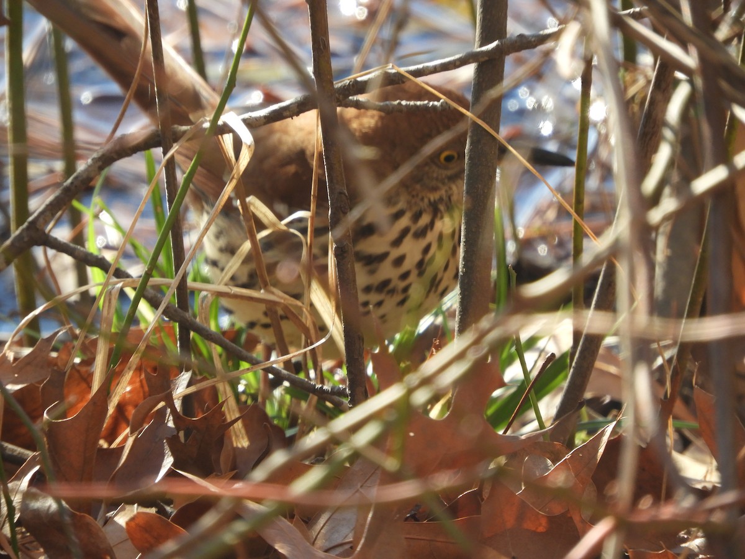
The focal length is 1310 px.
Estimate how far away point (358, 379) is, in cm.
45.5
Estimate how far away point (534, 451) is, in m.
0.463
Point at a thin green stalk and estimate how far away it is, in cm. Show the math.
Position in the image: (181, 191)
Opposite edges: (112, 364), (252, 7)
Size in pixels = sqrt((252 - 112)^2 + (364 - 7)^2) = 383 px
Real size: about 12.7 cm
Depth = focal length * real size / size in pixels = 1310 * 12.7 / 383 = 43.4 cm
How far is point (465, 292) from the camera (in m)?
0.470
